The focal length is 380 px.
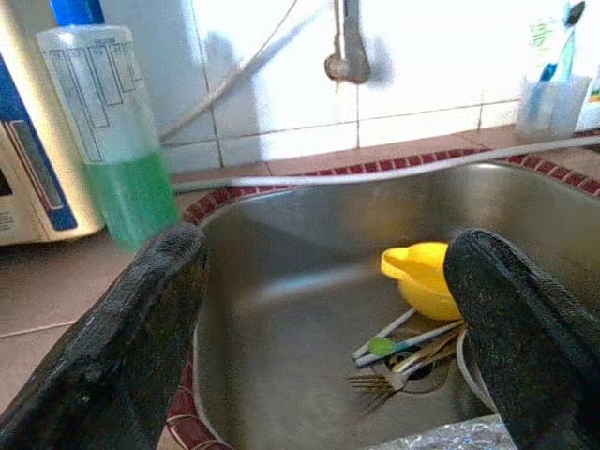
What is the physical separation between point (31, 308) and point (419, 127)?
484 mm

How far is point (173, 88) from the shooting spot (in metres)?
0.432

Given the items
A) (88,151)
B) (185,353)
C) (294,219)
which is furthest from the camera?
(294,219)

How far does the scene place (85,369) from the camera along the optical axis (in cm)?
5.6

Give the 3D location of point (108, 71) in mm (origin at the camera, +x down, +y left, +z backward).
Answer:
(-106, 133, -254)

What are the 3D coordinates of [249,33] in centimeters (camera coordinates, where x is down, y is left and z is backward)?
(-22.1, 6.2, -42.5)

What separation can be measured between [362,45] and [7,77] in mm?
314

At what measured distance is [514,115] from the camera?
0.552 meters

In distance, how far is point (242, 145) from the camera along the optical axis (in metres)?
0.480

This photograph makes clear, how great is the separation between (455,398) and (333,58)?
1.255 ft

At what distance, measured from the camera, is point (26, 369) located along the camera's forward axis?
216 mm

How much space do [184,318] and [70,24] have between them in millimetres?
262

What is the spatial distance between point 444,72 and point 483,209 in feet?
0.627

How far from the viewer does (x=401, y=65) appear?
1.585 ft

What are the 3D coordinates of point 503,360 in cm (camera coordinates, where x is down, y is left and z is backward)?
(2.8, -4.1, -7.7)

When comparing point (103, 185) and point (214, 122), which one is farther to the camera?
point (214, 122)

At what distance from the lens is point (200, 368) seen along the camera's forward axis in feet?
0.756

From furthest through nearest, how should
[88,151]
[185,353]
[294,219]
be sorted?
[294,219], [88,151], [185,353]

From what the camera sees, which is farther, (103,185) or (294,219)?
(294,219)

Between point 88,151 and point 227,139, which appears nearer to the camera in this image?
point 88,151

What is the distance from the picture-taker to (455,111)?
53.0 cm

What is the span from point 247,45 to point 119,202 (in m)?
0.247

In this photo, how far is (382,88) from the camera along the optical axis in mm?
491
